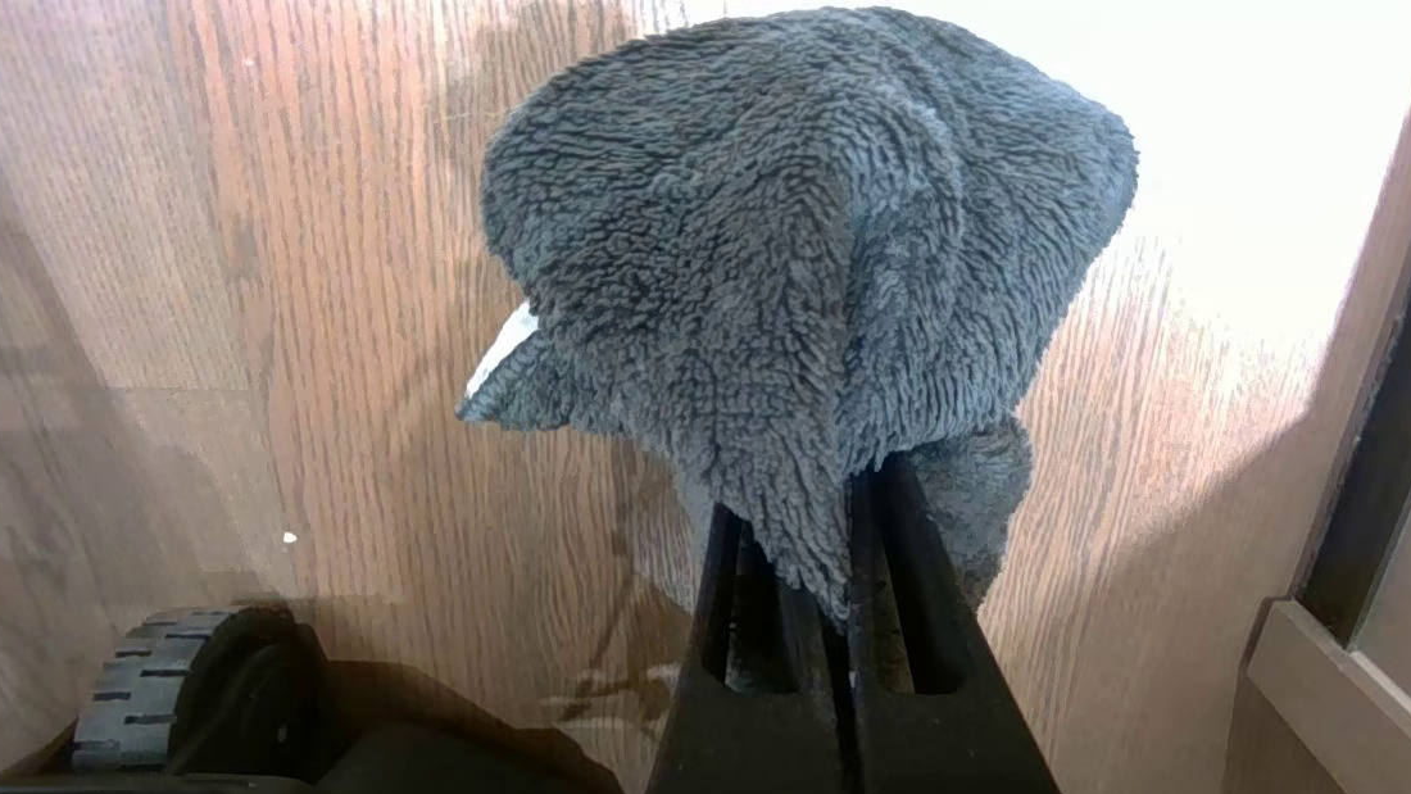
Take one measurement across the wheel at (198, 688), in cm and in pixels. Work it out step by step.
True size ≈ 13.3 cm
Opposite edges: (93, 687), (318, 690)
Apparent size = √((318 − 93)² + (690 − 687)²) = 225 px
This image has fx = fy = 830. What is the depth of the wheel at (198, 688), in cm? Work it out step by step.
Depth = focal length × true size / apparent size = 830 × 13.3 / 225 = 49.1 cm
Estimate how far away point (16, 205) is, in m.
0.442
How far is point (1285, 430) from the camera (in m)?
0.534
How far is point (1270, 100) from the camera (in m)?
0.440
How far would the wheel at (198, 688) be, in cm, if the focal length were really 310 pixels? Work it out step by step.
Depth = focal length × true size / apparent size = 310 × 13.3 / 225 = 18.3 cm
